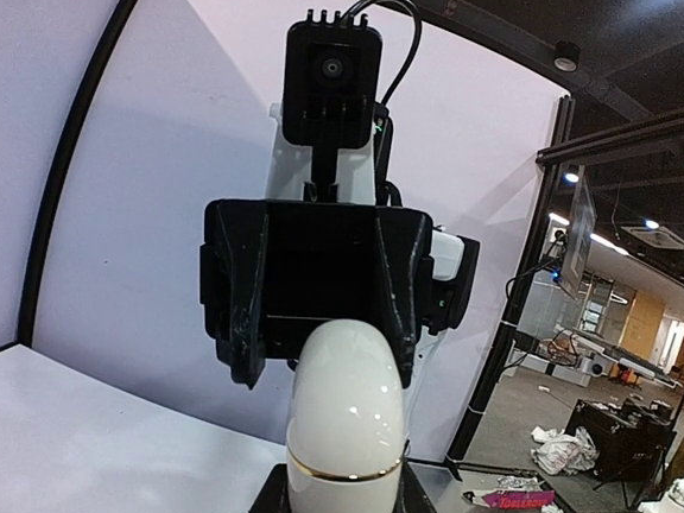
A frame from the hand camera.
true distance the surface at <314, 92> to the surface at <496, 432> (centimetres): 371
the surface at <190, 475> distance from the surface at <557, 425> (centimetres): 440
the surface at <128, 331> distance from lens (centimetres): 76
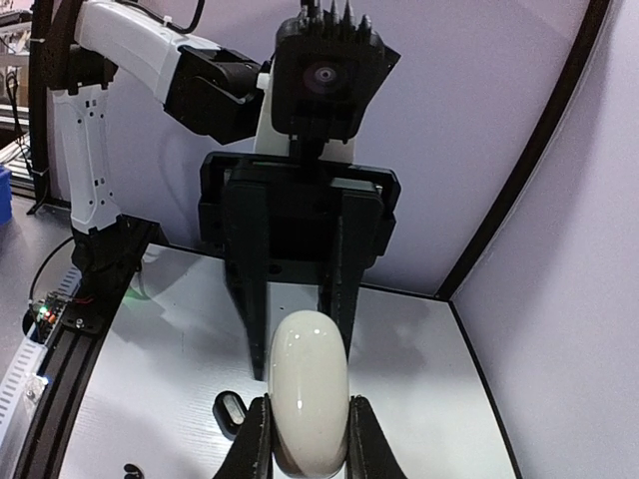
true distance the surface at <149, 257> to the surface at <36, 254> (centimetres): 24
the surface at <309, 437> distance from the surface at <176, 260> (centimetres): 62
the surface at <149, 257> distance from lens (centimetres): 62
